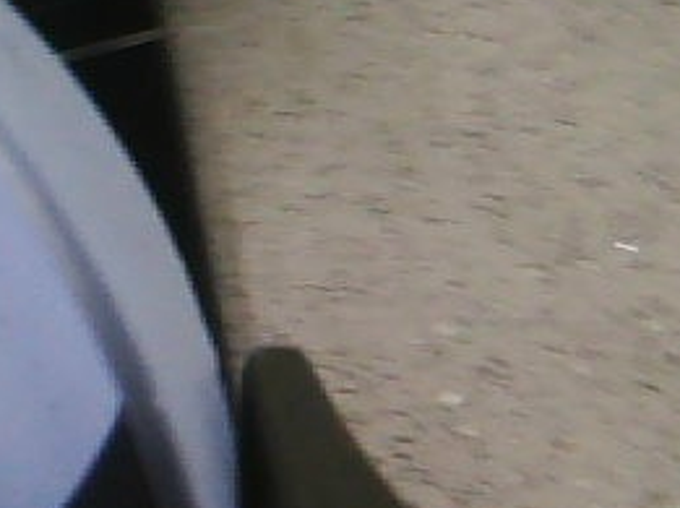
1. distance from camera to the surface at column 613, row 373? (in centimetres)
About 31.6 cm
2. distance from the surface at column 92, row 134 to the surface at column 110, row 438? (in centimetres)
About 3.1 cm
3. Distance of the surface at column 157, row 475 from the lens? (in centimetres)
About 9.2 cm
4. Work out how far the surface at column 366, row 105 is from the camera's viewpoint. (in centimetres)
About 33.7 cm
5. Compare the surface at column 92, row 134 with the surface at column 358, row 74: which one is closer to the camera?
The surface at column 92, row 134
